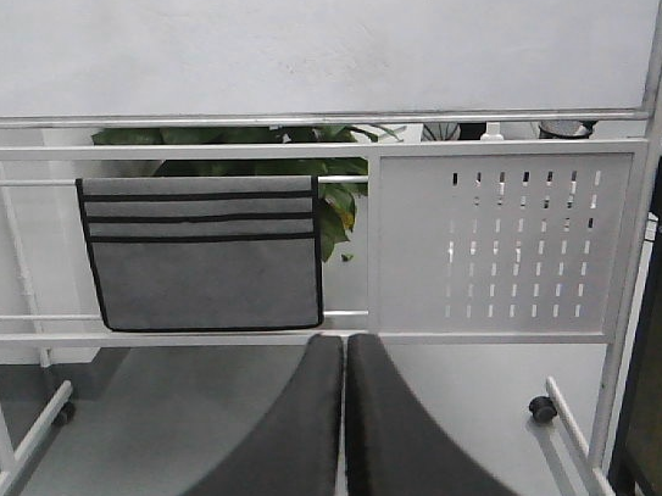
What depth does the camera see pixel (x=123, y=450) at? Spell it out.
one hundred forty-seven centimetres

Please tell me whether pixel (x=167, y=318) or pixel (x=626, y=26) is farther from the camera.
pixel (x=167, y=318)

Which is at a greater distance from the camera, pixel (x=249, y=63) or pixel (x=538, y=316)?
pixel (x=538, y=316)

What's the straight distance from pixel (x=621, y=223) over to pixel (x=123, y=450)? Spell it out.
one hundred twenty centimetres

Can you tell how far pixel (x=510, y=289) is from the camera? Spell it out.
one hundred eight centimetres

